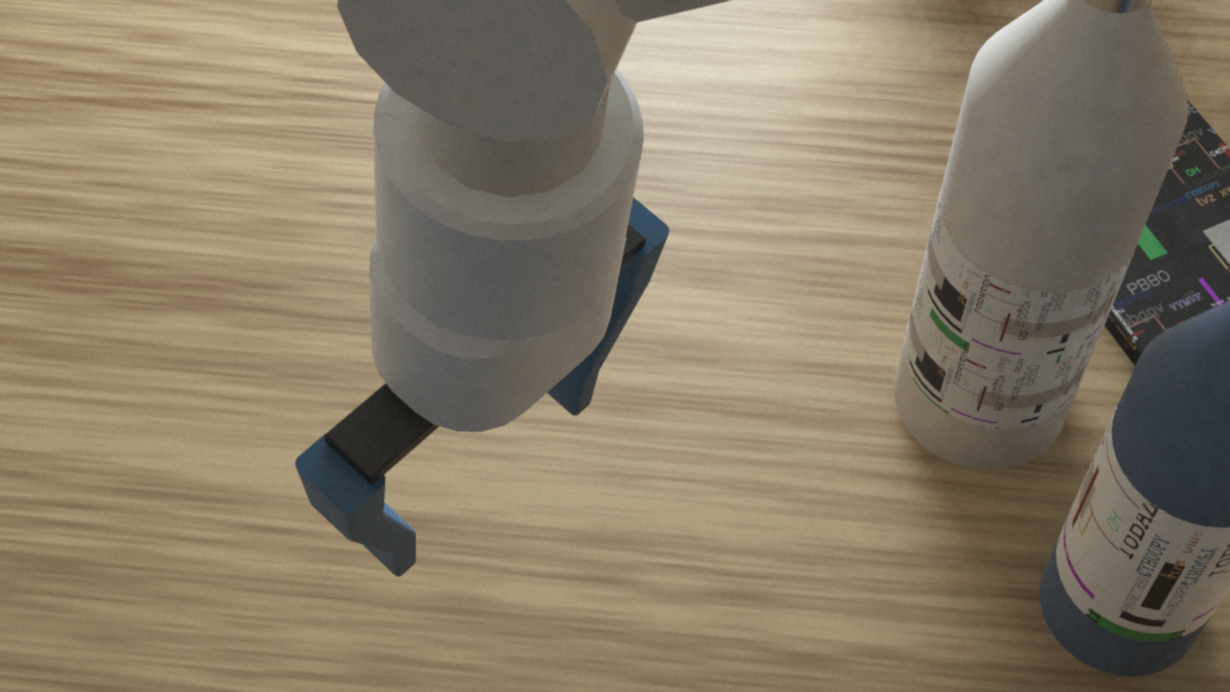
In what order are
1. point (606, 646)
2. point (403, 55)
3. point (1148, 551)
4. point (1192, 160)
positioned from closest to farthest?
point (403, 55)
point (1148, 551)
point (606, 646)
point (1192, 160)

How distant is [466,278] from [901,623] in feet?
1.470

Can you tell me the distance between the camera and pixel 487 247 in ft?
1.536

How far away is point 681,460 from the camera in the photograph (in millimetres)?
915

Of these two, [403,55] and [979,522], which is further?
[979,522]

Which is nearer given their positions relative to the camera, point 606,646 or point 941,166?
point 606,646

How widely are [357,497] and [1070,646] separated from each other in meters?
0.430

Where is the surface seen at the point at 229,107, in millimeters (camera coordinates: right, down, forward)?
(-218, -135, 1039)

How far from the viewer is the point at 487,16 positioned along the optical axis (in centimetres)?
39.2

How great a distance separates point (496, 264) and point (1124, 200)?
352 mm

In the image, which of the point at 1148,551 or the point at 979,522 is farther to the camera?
the point at 979,522

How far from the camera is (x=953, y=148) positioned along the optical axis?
2.547 ft

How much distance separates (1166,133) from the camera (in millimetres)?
721

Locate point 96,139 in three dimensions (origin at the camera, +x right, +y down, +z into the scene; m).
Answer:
(-0.289, -0.115, 1.026)

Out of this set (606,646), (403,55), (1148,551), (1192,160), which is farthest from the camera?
(1192,160)

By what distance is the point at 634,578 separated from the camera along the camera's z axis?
880 mm

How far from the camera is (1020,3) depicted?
42.69 inches

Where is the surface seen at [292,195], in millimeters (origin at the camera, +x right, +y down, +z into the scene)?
(-176, -82, 1005)

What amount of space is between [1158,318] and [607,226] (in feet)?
1.782

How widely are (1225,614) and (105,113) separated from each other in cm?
65.3

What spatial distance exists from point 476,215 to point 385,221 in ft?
0.126

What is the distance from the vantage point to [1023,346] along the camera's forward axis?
81.9 centimetres

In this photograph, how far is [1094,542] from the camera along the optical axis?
2.585ft
